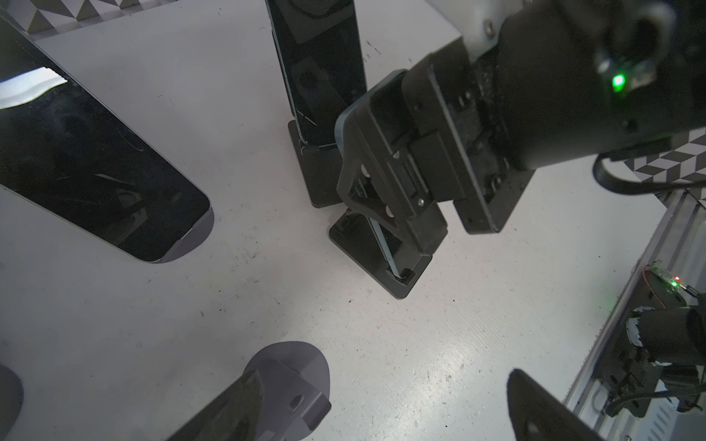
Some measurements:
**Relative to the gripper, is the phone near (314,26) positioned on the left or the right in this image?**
Left

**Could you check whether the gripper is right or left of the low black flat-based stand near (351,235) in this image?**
Right

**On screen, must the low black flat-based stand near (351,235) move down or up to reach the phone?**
Up

